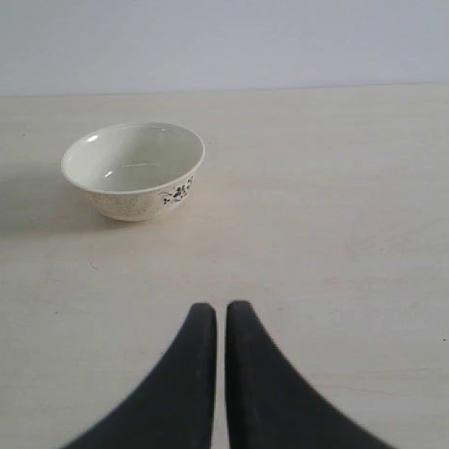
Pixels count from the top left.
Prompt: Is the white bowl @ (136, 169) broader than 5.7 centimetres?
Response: yes

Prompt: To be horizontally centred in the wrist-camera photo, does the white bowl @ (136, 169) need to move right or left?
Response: right

